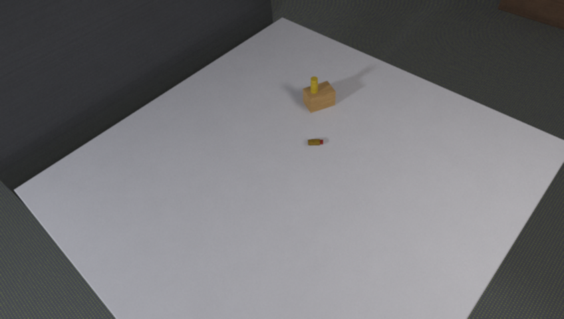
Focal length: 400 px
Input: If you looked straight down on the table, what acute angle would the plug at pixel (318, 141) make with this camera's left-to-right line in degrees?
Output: 0
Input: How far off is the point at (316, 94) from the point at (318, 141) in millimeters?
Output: 136
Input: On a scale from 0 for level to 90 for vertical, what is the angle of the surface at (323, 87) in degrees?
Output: 0
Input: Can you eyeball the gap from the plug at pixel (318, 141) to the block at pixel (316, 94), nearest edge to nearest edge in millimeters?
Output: 100
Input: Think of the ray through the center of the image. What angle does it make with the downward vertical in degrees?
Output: 40
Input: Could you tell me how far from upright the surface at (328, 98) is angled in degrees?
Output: 0
